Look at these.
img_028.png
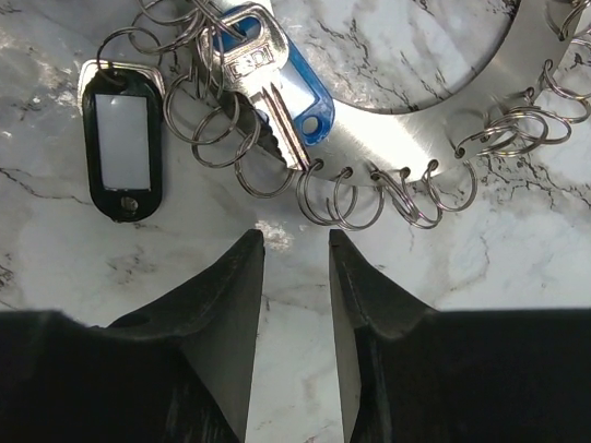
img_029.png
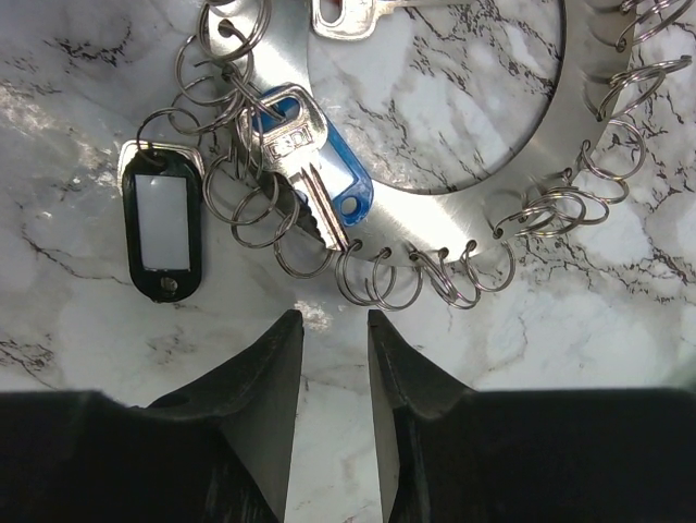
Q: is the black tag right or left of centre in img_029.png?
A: left
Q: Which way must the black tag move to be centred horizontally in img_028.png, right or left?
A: right
